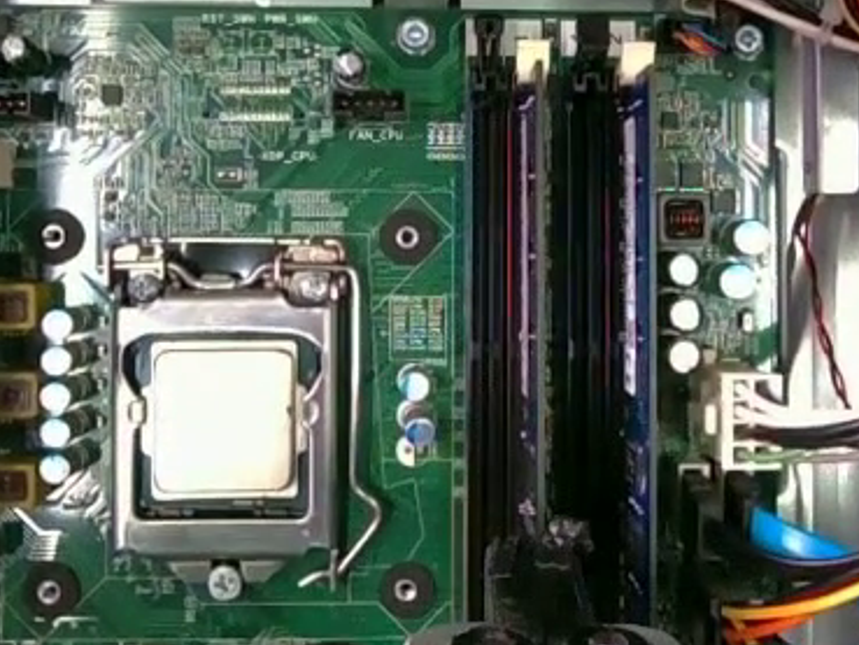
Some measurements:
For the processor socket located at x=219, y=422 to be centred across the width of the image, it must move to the right.
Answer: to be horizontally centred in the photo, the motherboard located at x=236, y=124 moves right.
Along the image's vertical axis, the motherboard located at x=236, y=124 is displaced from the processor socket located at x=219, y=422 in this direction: up.
